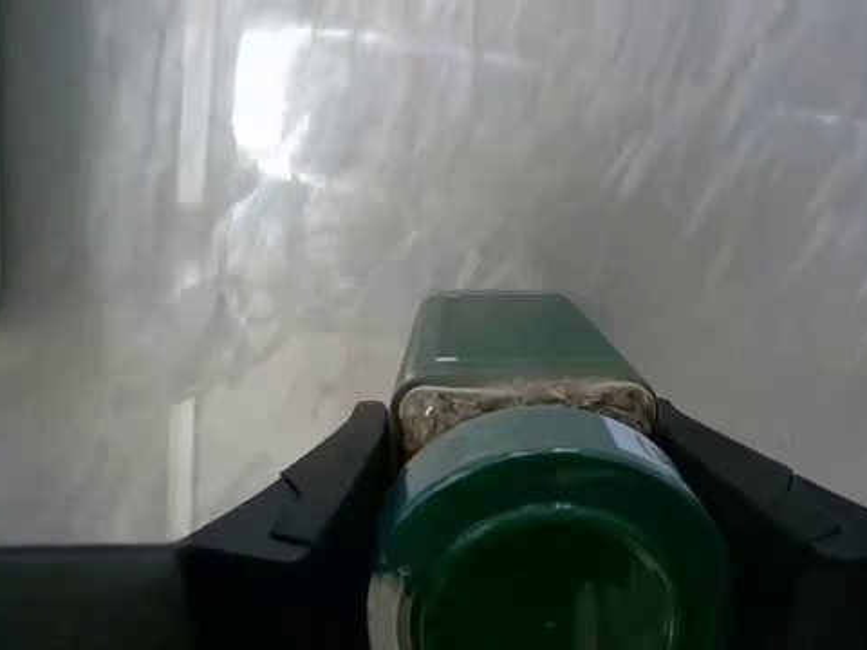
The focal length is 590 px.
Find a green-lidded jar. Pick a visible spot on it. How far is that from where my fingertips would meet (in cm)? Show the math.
Where the fingertips would meet: at (514, 432), depth ≈ 11.0 cm
Green-lidded jar: at (553, 547), depth ≈ 6.4 cm
Ahead = object depth − fingertip depth = 6.4 − 11.0 = -4.6 cm
Right of the fingertips ≈ 0.0 cm
Down from the fingertips ≈ 0.5 cm
Total distance = √(ahead² + right² + down²) = √((-4.6)² + 0.0² + 0.5²) = 4.6 cm
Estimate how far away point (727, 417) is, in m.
0.18
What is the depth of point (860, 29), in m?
0.15
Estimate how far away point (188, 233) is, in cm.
16.0
